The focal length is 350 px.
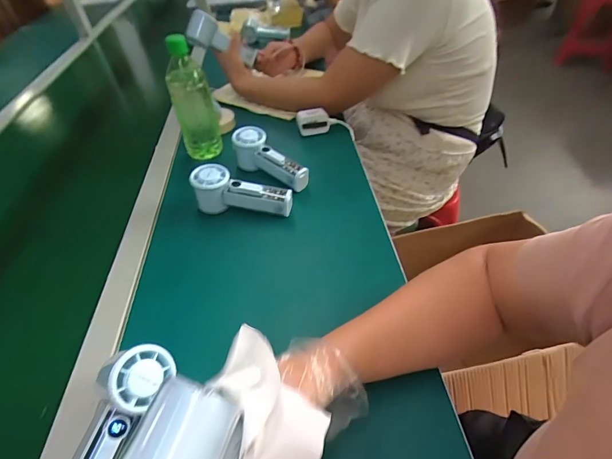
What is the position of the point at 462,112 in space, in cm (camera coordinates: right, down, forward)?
(34.0, -25.3, 76.5)

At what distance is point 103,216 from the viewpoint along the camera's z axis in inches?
52.30

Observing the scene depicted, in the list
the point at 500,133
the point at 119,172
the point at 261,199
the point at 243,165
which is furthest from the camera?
the point at 119,172

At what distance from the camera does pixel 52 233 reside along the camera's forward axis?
1.247 m

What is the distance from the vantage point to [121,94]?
4.643 feet

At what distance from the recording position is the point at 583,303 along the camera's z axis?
24.9 centimetres

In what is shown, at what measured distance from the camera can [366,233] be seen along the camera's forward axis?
1.973 feet

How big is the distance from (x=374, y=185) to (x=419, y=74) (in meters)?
0.265

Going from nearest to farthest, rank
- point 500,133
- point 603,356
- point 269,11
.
1. point 603,356
2. point 500,133
3. point 269,11

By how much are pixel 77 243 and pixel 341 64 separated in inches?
45.46

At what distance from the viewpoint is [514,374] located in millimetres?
648

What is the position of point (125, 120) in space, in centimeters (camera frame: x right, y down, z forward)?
(-76.8, -46.5, 150.8)

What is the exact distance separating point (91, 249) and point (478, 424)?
4.447 ft

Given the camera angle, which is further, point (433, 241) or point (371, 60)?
point (433, 241)

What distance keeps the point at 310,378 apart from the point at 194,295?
1.129 ft

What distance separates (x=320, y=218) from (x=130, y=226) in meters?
0.300

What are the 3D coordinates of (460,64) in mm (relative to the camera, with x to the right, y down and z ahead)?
(294, -313, 673)

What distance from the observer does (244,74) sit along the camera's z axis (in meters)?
0.812

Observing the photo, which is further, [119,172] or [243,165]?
[119,172]

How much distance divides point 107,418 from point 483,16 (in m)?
0.830

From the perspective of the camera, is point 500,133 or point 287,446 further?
point 500,133

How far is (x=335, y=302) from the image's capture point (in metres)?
0.580

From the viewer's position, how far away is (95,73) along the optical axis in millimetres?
1350
